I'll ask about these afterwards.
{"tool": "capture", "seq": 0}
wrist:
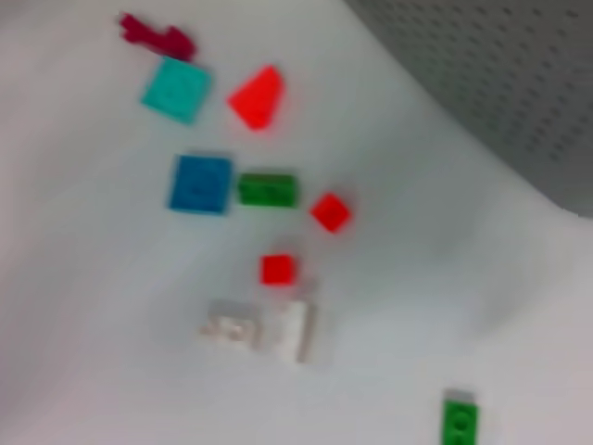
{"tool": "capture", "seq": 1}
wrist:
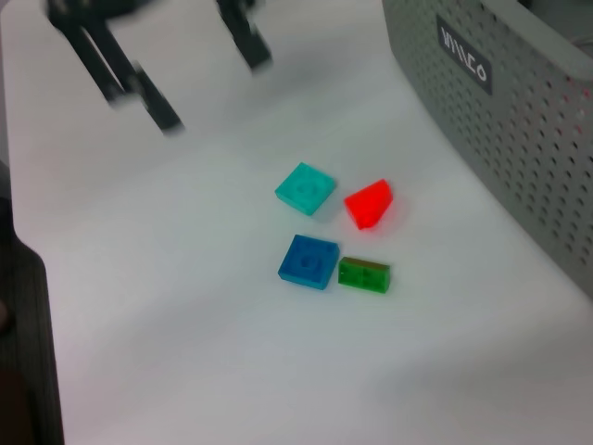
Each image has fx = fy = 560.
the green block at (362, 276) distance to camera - 35.4 centimeters
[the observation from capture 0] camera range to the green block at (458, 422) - 26.6 centimeters
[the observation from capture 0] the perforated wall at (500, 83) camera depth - 22.3 centimeters
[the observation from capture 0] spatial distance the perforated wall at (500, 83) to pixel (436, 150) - 7.9 centimeters
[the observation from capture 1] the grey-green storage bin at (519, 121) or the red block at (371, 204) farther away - The red block
